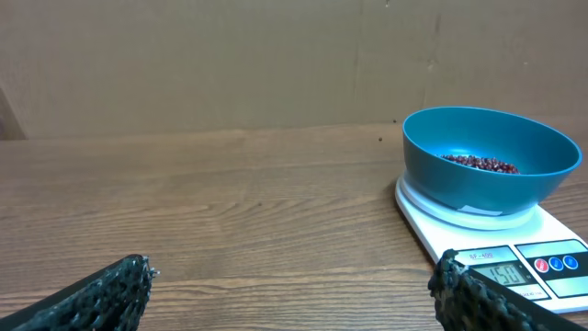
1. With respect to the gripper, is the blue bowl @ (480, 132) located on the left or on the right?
Right.
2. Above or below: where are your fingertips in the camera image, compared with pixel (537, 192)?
Below.
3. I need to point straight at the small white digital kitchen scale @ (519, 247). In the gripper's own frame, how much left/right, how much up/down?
221 mm right; 128 mm down.
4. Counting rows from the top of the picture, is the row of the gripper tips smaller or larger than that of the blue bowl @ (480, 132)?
Larger.
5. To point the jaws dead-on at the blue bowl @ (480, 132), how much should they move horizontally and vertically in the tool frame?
245 mm right; 60 mm down.
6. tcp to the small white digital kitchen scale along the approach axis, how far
155 mm.
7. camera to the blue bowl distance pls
391 mm.
